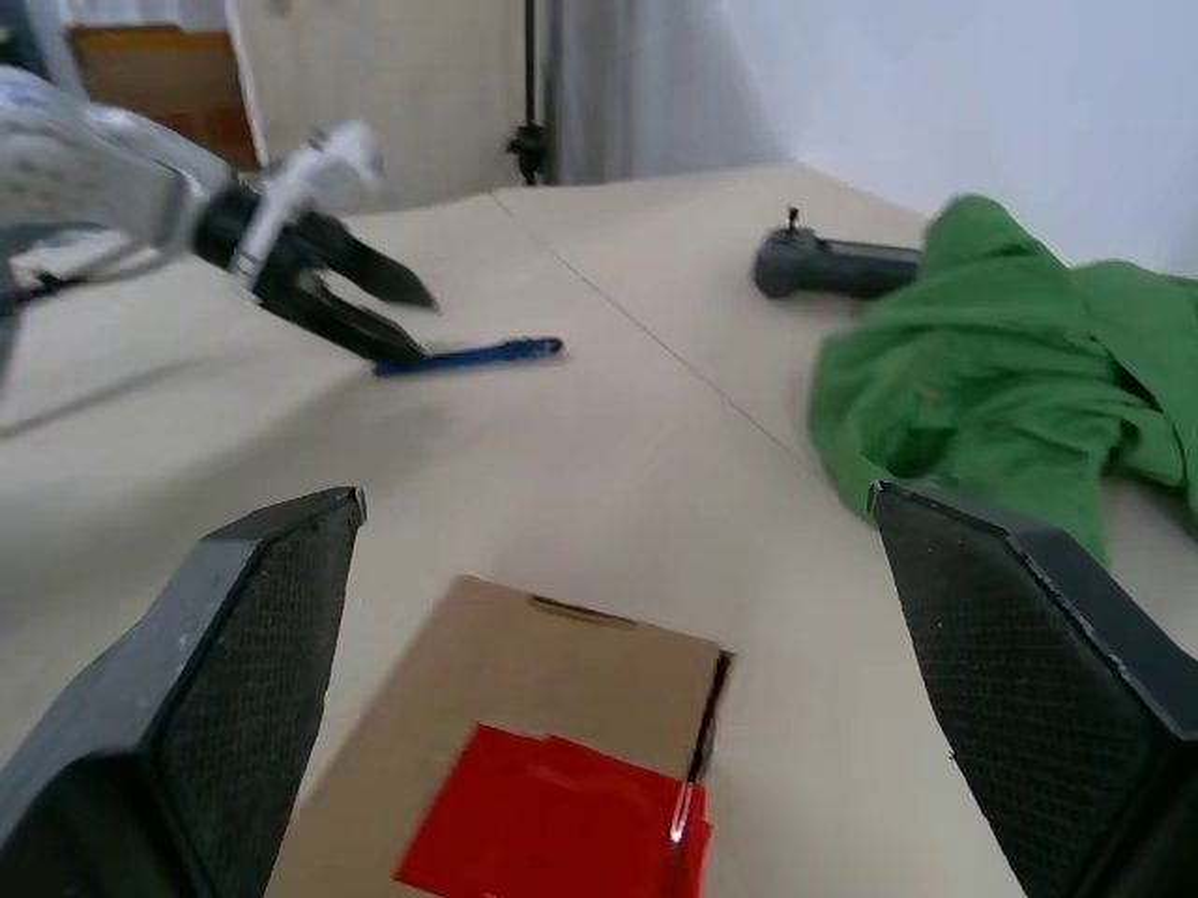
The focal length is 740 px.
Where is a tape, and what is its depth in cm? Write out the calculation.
Location: (553, 824)
Opposite edges: (431, 805), (704, 850)
Size in pixels = sqrt((704 - 431)^2 + (850 - 805)^2) = 277 px
Actual size: about 6.9 cm
Depth = focal length * actual size / size in pixels = 740 * 6.9 / 277 = 18.4 cm
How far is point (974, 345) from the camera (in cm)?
36.6
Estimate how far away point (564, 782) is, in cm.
19.1
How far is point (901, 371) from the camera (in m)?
0.36
